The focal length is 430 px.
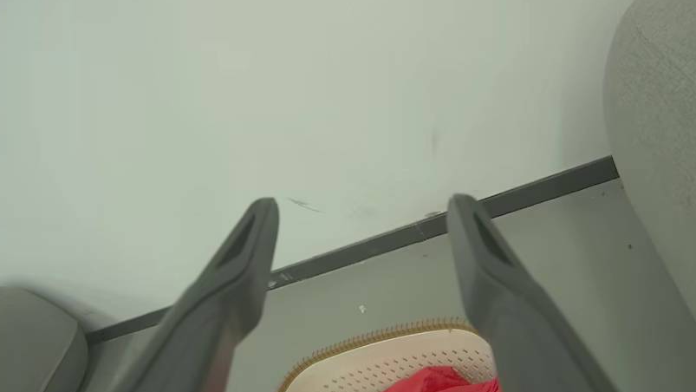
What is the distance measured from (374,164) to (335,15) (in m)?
0.24

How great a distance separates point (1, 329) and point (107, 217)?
15.37 inches

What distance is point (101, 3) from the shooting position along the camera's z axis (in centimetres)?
52.7

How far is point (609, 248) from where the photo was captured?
58.2 centimetres

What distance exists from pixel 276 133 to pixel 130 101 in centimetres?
22.3

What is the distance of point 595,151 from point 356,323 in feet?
1.50

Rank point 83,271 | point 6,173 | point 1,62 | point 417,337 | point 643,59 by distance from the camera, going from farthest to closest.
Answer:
1. point 83,271
2. point 6,173
3. point 1,62
4. point 417,337
5. point 643,59

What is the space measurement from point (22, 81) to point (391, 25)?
54.9 centimetres

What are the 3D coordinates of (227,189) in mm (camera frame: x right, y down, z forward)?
(-206, -11, 737)

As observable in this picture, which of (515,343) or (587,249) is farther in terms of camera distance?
(587,249)

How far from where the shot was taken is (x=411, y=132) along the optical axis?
623mm

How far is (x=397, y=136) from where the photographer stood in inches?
24.79

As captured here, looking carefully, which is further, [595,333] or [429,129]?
[429,129]

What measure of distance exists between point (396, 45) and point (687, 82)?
324 millimetres

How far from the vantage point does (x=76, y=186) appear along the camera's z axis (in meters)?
0.76

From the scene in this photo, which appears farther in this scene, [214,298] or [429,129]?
[429,129]

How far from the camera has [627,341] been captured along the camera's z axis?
0.49 meters

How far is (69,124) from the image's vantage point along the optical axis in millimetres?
668

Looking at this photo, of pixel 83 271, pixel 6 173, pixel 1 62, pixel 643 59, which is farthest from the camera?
pixel 83 271

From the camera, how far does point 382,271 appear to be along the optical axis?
0.78 meters

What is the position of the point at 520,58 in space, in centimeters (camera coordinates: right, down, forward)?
(21.4, -17.0, 53.1)

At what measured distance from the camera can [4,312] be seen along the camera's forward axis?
925 millimetres

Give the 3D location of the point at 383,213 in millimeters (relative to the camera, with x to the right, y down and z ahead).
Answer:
(64, 31, 748)
